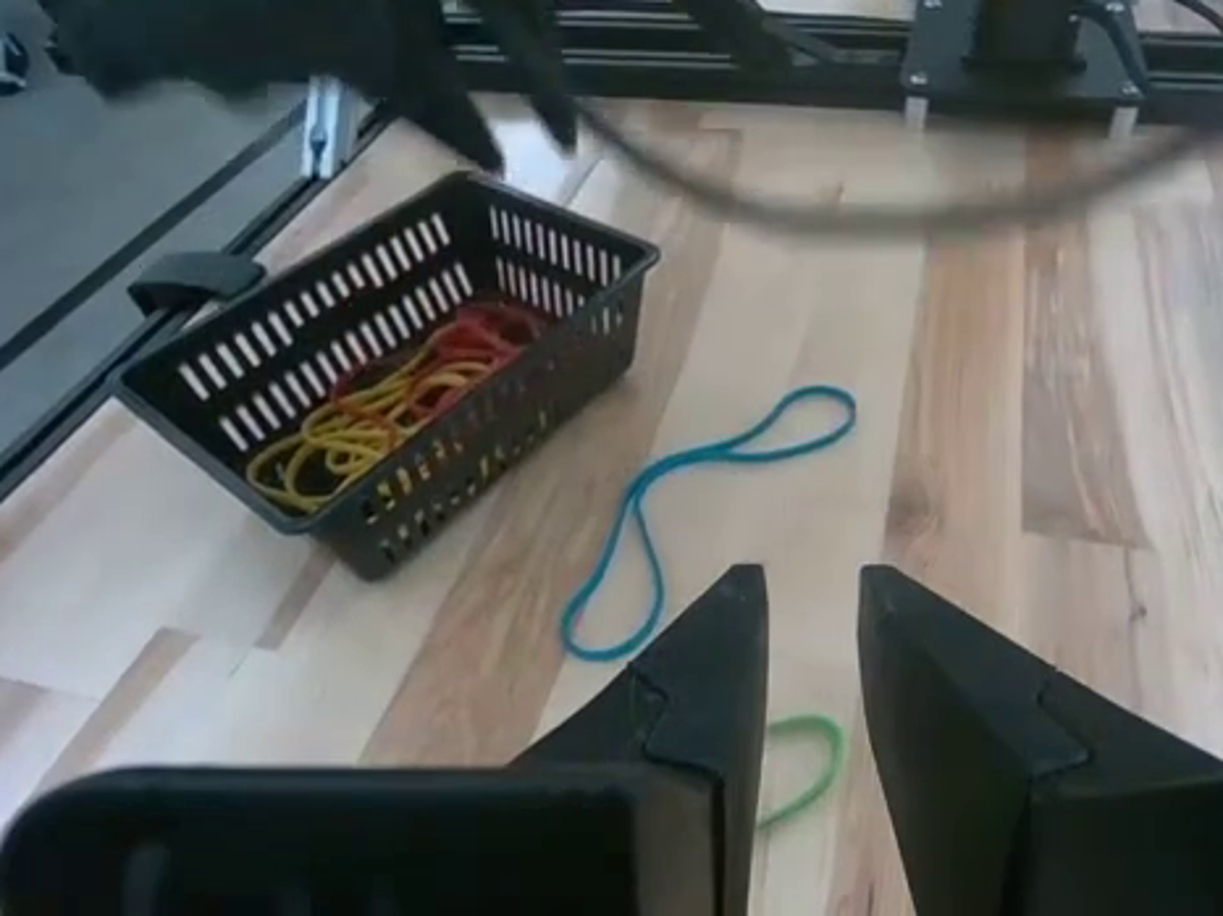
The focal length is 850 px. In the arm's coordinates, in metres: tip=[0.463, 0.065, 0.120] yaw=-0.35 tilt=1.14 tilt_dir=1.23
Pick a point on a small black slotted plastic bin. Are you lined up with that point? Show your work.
Small black slotted plastic bin: at (476, 242)
Spot straight below the gripper: (793, 912)
Gap right in the picture ≈ -0.123 m
Gap up in the picture ≈ 0.246 m
Picture right, in the arm's axes = (cos(yaw), sin(yaw)) = (cos(-0.35), sin(-0.35)) = (0.939, -0.343)
Picture up, in the arm's axes = (-sin(yaw), cos(yaw)) = (0.343, 0.939)
Move = gap right × picture right + gap up × picture up = -0.123 × (0.939, -0.343) + 0.246 × (0.343, 0.939) = (-0.031, 0.273) m
New position = tip + move = (0.463, 0.065) + (-0.031, 0.273) = (0.432, 0.338) m
Length of the move = √((-0.031)² + 0.273²) = 0.275 m
Lined up (within 0.02 m)? 0.275 ≥ 0.02, so no
